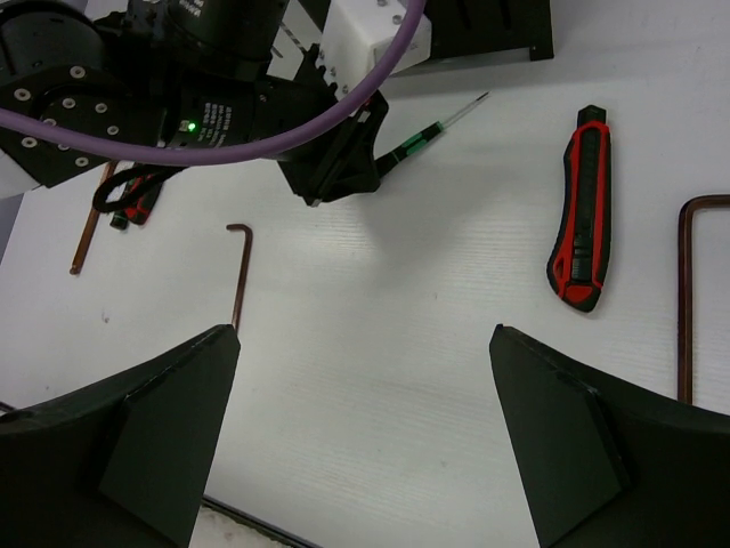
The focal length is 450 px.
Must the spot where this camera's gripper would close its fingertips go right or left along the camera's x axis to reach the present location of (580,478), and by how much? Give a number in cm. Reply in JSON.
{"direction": "right", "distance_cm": 4.2}

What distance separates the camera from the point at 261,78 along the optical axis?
0.897 ft

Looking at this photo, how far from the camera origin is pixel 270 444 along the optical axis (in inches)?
16.14

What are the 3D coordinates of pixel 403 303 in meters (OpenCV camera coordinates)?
(0.036, 0.026, 0.387)

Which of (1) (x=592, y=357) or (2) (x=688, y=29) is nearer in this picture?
(1) (x=592, y=357)

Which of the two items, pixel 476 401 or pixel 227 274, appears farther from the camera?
pixel 227 274

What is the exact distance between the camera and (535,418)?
0.355 ft

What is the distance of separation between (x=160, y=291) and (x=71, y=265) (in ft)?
0.606

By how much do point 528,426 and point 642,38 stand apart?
37.4cm

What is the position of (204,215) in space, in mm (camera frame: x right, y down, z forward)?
(-180, -66, 517)

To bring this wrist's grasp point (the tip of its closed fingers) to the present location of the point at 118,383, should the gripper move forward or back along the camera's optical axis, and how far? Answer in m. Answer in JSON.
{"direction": "back", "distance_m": 0.055}

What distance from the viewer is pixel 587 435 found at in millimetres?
82

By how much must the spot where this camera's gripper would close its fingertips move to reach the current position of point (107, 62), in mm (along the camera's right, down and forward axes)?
(-121, -121, 62)

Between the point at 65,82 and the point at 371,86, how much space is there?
140 millimetres

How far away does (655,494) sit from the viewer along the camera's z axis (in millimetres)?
63

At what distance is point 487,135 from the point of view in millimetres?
390

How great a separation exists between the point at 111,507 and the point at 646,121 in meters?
0.398

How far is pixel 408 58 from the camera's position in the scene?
0.284 metres

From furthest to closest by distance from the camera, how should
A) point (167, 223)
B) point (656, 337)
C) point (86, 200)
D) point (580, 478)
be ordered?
point (86, 200) → point (167, 223) → point (656, 337) → point (580, 478)

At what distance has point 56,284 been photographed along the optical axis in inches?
24.05

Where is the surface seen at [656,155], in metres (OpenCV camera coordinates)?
(0.218, -0.086, 0.328)

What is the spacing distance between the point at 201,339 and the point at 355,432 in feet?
0.918

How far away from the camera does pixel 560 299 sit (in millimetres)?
333

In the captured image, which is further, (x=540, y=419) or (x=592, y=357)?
(x=592, y=357)

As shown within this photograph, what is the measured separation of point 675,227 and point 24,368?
749mm

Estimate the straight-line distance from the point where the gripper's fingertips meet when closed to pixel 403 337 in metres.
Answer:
0.236

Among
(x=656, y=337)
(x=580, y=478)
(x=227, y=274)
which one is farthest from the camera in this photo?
(x=227, y=274)
